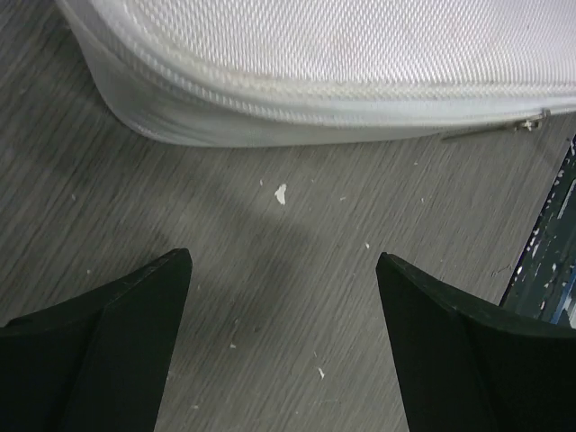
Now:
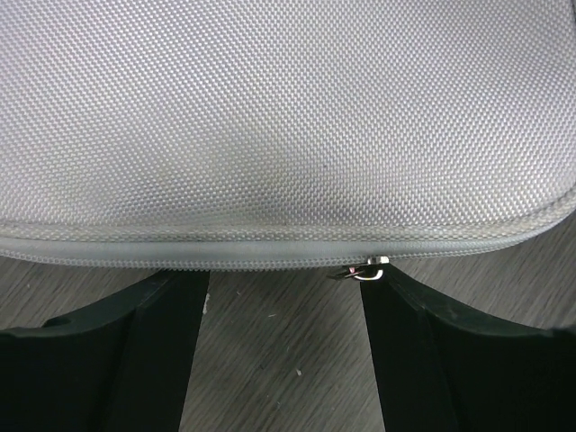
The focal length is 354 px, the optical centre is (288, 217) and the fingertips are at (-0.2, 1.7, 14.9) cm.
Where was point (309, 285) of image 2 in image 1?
[369, 167]
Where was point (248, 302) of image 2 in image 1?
[322, 189]
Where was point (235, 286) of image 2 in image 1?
[309, 174]
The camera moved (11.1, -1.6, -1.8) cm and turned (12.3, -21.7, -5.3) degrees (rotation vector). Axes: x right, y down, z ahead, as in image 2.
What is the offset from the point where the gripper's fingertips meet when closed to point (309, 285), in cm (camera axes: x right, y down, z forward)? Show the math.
In image 1: (369, 167)
Lens distortion: small
Without the rotation = (369, 167) rotated by (-12.3, 21.7, 5.3) degrees = (533, 258)
Disparity in x = 533 - 309 = 224 px
Pixels from centre = 533 - 288 = 245 px
Depth = (focal length * move right - pixels from centre * move ahead) / disparity = (354 * 11.1 - 245 * (-1.8)) / 224 = (3929.4 - (-441)) / 224 = 4370.4 / 224 = 19.5 cm
Right of the camera = (x - centre x) * depth / focal length = (309 - 288) * 19.5 / 354 = 1.2 cm
Down from the camera = (y - centre y) * depth / focal length = (285 - 217) * 19.5 / 354 = 3.7 cm
Offset = (right, down, depth) - fingertips = (1.2, 3.7, 19.5) - (-0.2, 1.7, 14.9) = (1.4, 2.0, 4.6) cm
If I closed now, would that point be between the fingertips? no
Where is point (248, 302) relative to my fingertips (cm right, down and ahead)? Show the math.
In image 1: (322, 189)
Lens distortion: small
Without the rotation = (322, 189) rotated by (-12.3, 21.7, 5.3) degrees = (470, 278)
Disparity in x = 470 - 248 = 222 px
Pixels from centre = 470 - 288 = 182 px
Depth = (focal length * move right - pixels from centre * move ahead) / disparity = (354 * 11.1 - 182 * (-1.8)) / 222 = (3929.4 - (-327.6)) / 222 = 4257 / 222 = 19.2 cm
Right of the camera = (x - centre x) * depth / focal length = (248 - 288) * 19.2 / 354 = -2.2 cm
Down from the camera = (y - centre y) * depth / focal length = (302 - 217) * 19.2 / 354 = 4.6 cm
Offset = (right, down, depth) - fingertips = (-2.2, 4.6, 19.2) - (-0.2, 1.7, 14.9) = (-2.0, 2.9, 4.3) cm
If I closed now, would that point be between the fingertips? no
